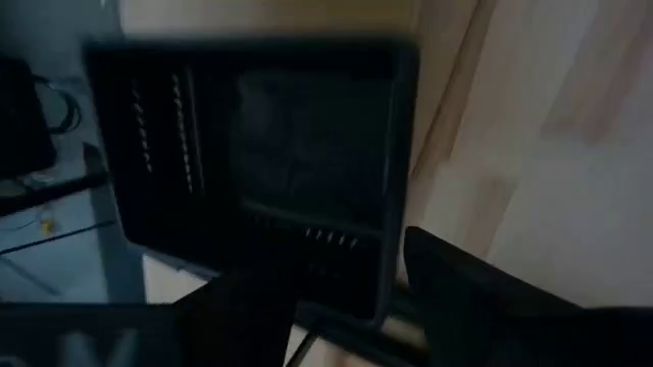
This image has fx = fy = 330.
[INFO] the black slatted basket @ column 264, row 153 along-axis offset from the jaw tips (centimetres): 13.8
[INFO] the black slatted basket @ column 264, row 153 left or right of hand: left
